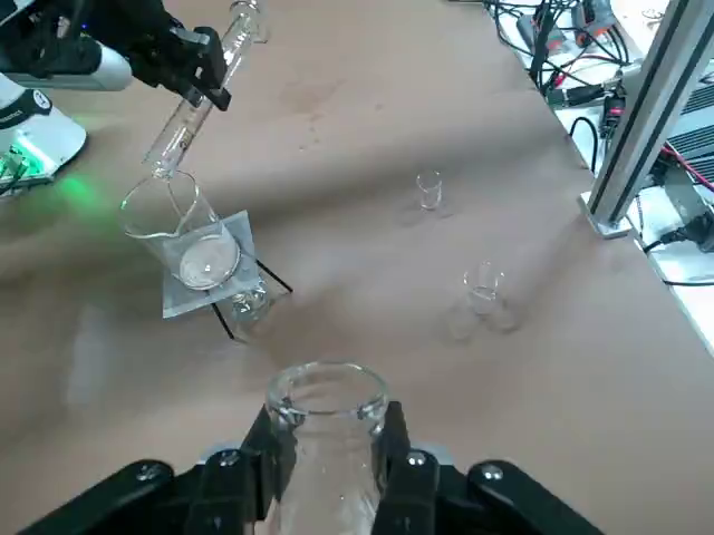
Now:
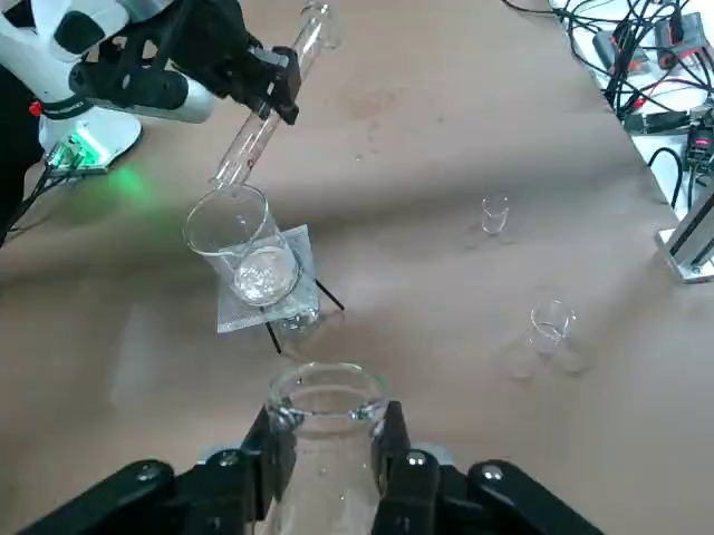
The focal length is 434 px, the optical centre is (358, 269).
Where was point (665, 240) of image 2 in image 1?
[586, 201]
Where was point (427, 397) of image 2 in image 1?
[374, 365]
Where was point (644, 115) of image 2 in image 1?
[564, 90]
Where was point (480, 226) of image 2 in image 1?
[418, 203]
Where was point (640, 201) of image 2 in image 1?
[563, 168]
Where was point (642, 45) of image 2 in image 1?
[560, 26]
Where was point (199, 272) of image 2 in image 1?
[146, 269]
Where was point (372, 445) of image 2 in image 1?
moved
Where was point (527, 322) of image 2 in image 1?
[462, 287]
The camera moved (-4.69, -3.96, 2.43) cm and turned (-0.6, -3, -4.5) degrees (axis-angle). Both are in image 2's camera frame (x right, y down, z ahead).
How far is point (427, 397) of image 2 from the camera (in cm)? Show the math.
Same point in image 1: (374, 365)
Lens distortion: small
Without the rotation = (374, 365) rotated by (0.6, 3, 4.5) degrees = (389, 362)
Disparity in x = 389 - 427 = -38 px
Pixels from centre = 389 - 358 = 31 px
Depth = (focal length * move right - pixels from centre * move ahead) / disparity = (434 * (-4.69) - 31 * 2.43) / (-38) = (-2035.46 - 75.33) / (-38) = -2110.79 / (-38) = 55.5 cm
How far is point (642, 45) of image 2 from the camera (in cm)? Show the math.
Same point in image 1: (560, 26)
Lens distortion: small
Without the rotation = (560, 26) rotated by (0.6, 3, 4.5) degrees = (609, 31)
Disparity in x = 609 - 642 = -33 px
Pixels from centre = 609 - 358 = 251 px
Depth = (focal length * move right - pixels from centre * move ahead) / disparity = (434 * (-4.69) - 251 * 2.43) / (-33) = (-2035.46 - 609.93) / (-33) = -2645.39 / (-33) = 80.2 cm
